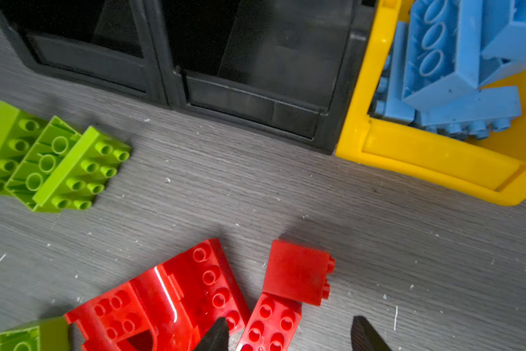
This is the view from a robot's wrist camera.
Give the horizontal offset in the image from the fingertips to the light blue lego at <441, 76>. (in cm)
I'd say 7.8 cm right.
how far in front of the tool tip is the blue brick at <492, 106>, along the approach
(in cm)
I'd say 9.0 cm.
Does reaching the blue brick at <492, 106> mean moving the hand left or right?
My answer: right.
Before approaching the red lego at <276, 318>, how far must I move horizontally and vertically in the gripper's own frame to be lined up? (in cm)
The gripper should go 1.5 cm left and 4.8 cm down.
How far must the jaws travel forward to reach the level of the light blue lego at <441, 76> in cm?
7.4 cm from the fingertips.
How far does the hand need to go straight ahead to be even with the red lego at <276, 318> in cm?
4.0 cm or so.
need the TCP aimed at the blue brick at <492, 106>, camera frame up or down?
Direction: up.
